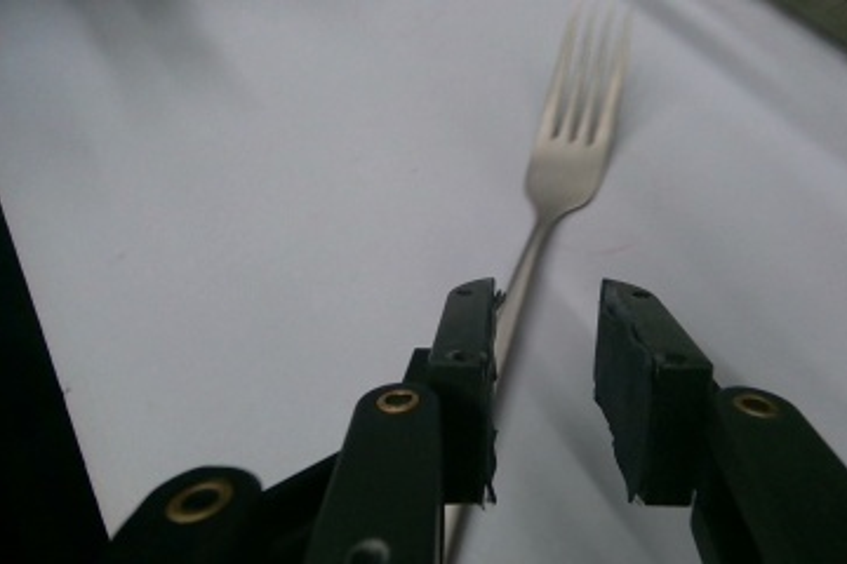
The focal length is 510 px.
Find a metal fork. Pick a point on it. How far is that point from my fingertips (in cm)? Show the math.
Where the fingertips would meet: at (536, 312), depth ≈ 11.2 cm
Metal fork: at (570, 153), depth ≈ 16.4 cm
Ahead = object depth - fingertip depth = 16.4 - 11.2 = 5.2 cm
Right of the fingertips ≈ 1.5 cm
Down from the fingertips ≈ -4.8 cm
Straight-line distance = sqrt(ahead^2 + right^2 + down^2) = sqrt(5.2^2 + 1.5^2 + (-4.8)^2) = 7.2 cm
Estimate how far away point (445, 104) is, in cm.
18.0
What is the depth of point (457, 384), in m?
0.07
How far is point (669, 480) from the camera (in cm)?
7.0
